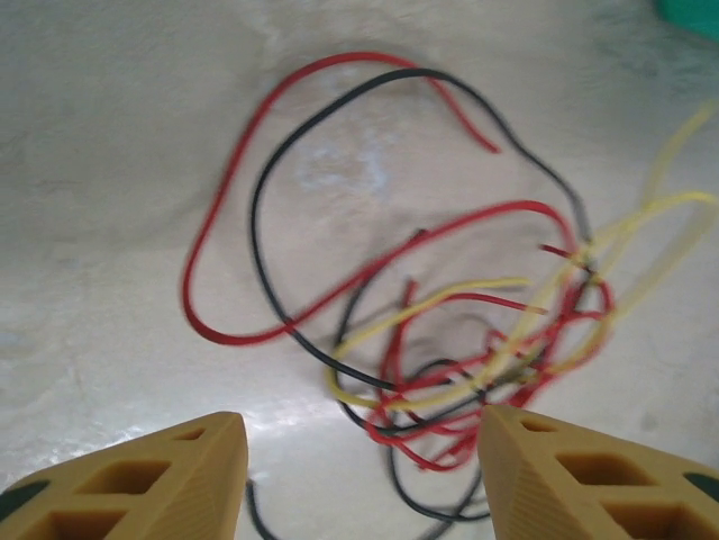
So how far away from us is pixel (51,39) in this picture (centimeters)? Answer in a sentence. Pixel (51,39) has a depth from the camera of 12.7cm.
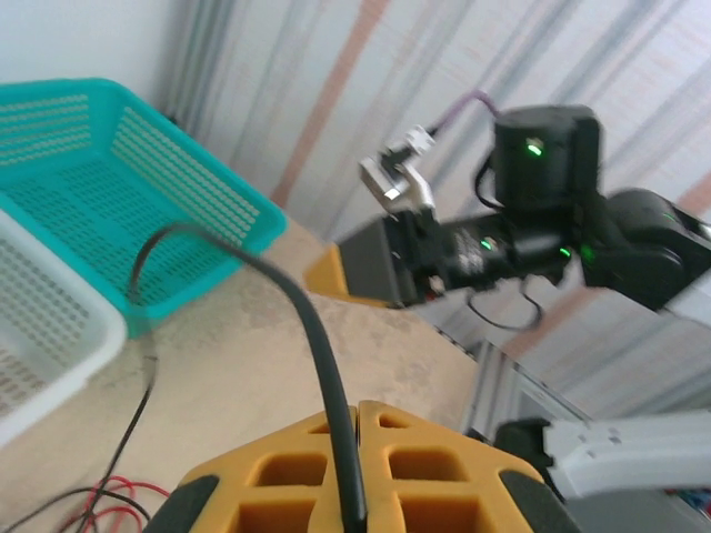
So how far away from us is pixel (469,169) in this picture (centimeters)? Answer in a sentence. Pixel (469,169) has a depth from the camera of 68.1cm.
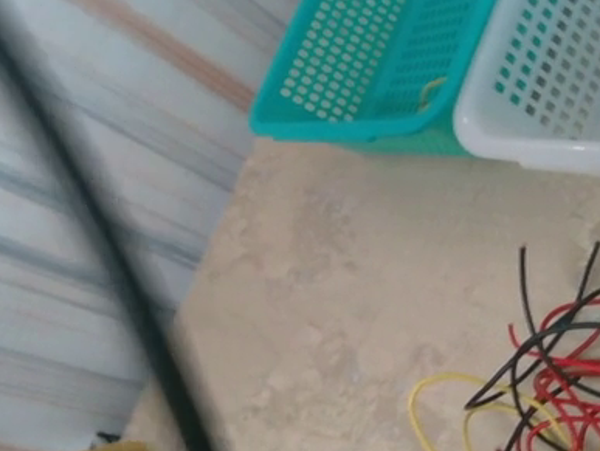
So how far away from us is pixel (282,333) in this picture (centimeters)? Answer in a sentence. Pixel (282,333) has a depth from the camera of 58.6cm.
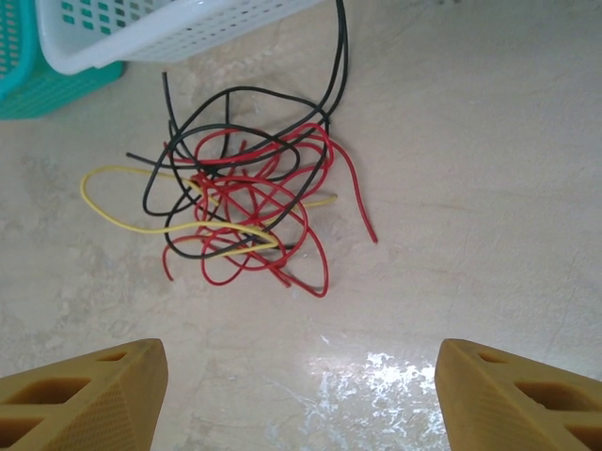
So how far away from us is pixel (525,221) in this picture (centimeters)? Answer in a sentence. Pixel (525,221) has a depth from the camera of 22.5cm.
